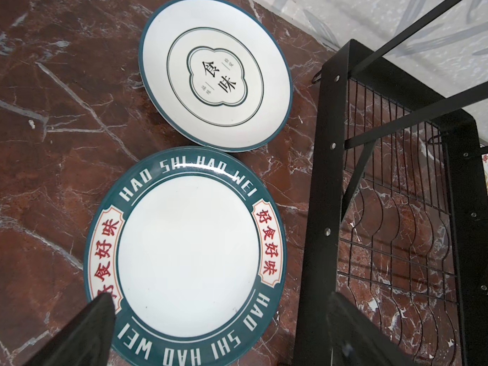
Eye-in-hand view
1. In the camera frame, which vertical direction should the end effector take to move toward the lettered-rim plate at <169, 356>: up or down?
down
2. which way would the lettered-rim plate at <169, 356> have to go, left or right, to be in the middle of the frame horizontally?
right
3. Is the lettered plate at <186, 251> more than 10 cm distant from the gripper fingertips along a straight line?
Yes
4. Does moving the gripper forward 8.1 cm result in the fingertips passing the lettered-rim plate at <169, 356>?
Yes
